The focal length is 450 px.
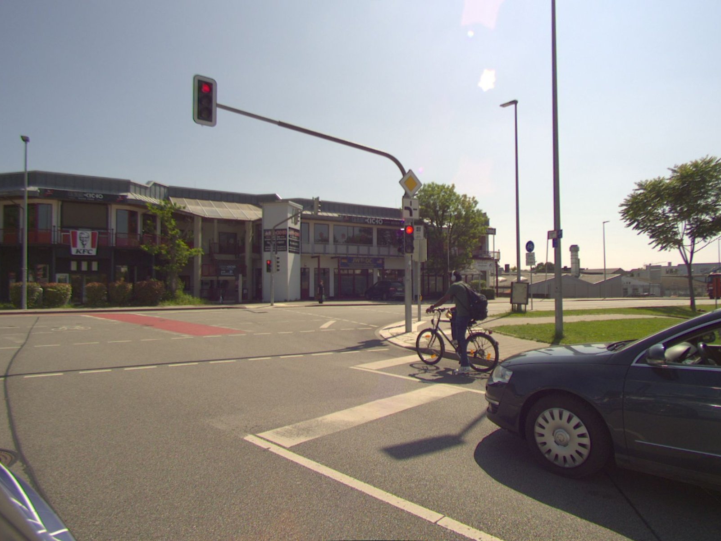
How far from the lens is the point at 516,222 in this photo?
1901 cm

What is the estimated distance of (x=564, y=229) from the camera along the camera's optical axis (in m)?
10.2

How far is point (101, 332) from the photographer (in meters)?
13.2

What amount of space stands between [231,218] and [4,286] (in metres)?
15.4

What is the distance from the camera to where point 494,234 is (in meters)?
44.9

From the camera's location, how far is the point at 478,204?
1675 inches

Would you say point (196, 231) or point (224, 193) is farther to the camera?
point (224, 193)

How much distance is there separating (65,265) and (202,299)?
9.11 metres

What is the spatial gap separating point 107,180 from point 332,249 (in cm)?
1763

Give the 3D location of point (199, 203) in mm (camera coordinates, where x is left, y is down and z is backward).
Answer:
(13612, -5542, -38602)

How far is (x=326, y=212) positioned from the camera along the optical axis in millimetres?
41466

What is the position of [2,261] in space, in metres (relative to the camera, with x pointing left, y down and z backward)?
(24.23, -0.57, -31.46)

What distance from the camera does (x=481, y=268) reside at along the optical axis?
162 feet

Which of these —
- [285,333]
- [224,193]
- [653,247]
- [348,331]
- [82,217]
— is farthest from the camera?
[224,193]

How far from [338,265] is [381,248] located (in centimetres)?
439

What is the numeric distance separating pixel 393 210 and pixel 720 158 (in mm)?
26780

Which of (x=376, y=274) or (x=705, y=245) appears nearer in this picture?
(x=705, y=245)

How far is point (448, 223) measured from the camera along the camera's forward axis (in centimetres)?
4523

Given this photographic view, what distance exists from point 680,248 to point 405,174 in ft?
73.1

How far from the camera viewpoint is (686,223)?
25.4 metres

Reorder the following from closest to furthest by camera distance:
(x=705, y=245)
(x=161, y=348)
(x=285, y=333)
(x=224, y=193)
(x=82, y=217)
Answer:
(x=161, y=348) → (x=285, y=333) → (x=705, y=245) → (x=82, y=217) → (x=224, y=193)

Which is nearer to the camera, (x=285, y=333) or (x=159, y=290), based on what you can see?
(x=285, y=333)

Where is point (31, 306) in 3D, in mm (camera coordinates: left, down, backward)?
(18366, 1943, -25942)
